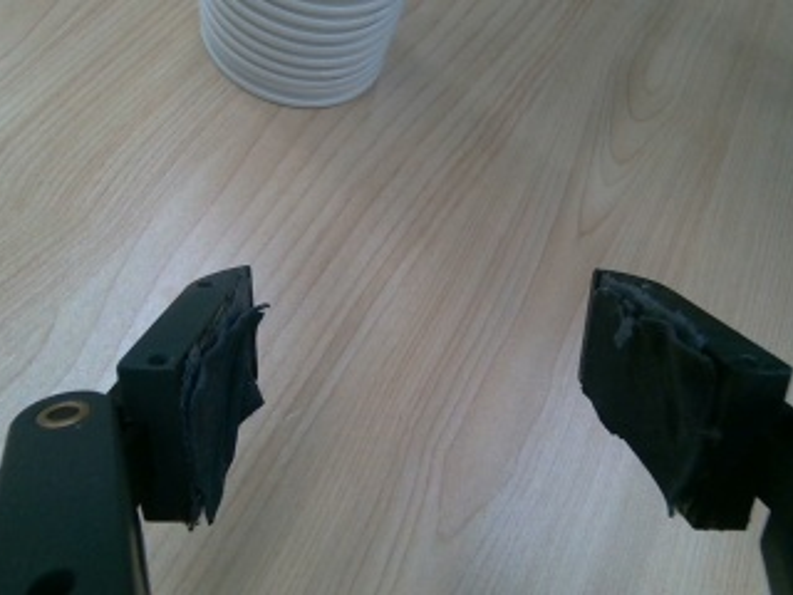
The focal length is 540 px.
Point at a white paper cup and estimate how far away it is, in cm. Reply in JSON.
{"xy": [298, 50], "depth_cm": 17.8}
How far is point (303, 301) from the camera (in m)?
0.174
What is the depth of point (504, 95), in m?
0.230
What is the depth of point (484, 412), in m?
0.175
